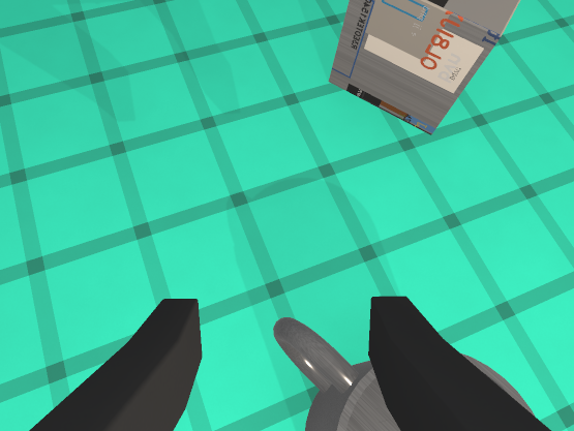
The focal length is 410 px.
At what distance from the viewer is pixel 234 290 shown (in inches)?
8.87

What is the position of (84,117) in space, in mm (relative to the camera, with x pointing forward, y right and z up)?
(261, -130, 63)

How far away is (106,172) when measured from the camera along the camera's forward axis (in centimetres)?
24.7

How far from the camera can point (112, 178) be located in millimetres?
246

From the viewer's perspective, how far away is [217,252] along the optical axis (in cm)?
23.3

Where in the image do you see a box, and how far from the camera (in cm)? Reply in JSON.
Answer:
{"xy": [421, 38], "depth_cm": 22.5}

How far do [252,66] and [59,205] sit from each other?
155 mm

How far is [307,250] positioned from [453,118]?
143mm

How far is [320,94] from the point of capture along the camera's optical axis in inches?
11.19

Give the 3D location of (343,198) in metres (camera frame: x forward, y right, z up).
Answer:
(0.254, 0.035, 0.010)

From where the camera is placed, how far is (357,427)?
0.200 m

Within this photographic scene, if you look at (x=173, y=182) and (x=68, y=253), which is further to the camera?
(x=173, y=182)

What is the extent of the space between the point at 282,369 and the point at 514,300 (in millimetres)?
139

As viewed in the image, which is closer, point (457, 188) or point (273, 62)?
point (457, 188)

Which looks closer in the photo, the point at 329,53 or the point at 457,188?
the point at 457,188

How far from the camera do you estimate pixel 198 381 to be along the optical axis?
0.674 ft

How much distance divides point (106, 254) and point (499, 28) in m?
0.235

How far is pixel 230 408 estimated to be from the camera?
0.202 meters
